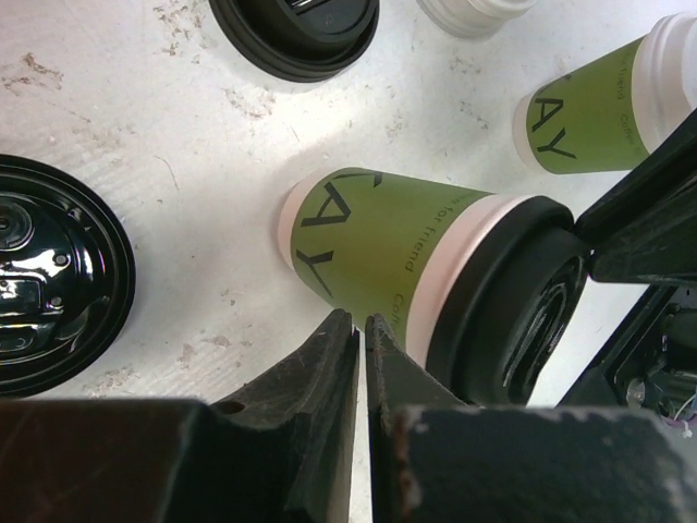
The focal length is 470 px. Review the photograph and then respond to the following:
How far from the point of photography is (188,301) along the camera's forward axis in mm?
232

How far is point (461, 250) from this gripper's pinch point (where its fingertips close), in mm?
40

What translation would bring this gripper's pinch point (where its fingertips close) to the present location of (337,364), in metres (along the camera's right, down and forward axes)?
(-0.006, 0.004, -0.045)

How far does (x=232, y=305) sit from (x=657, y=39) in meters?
0.266

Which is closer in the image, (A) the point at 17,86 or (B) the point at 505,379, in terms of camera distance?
(B) the point at 505,379

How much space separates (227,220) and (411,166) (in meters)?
0.121

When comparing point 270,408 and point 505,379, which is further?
point 505,379

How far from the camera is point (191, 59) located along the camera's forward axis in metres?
0.231

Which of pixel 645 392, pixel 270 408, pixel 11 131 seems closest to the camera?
pixel 270 408

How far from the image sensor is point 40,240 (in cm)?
19.7

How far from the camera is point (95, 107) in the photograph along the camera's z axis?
21.2cm

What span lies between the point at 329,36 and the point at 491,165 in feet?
0.503

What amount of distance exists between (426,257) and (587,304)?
0.952 ft

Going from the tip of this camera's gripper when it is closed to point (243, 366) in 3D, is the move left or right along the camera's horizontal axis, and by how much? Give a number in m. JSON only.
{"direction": "left", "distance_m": 0.057}

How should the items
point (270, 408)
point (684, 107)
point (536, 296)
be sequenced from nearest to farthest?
point (270, 408) < point (536, 296) < point (684, 107)

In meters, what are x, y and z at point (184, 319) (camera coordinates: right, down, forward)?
(-0.078, 0.028, 0.230)

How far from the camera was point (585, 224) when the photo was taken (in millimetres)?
174

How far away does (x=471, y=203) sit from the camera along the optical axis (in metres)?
0.165

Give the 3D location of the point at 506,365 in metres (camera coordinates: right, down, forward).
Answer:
(0.052, 0.034, 0.150)

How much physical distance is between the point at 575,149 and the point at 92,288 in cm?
28.6

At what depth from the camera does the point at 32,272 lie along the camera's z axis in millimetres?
195

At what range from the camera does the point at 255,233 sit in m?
0.247

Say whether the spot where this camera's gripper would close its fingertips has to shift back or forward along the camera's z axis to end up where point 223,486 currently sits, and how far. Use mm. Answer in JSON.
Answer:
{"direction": "back", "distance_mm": 103}

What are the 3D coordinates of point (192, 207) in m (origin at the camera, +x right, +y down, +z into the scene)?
(-0.075, -0.026, 0.232)

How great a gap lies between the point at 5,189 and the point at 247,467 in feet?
0.622

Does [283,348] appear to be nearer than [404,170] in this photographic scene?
Yes

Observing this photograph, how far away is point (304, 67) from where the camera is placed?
0.241m
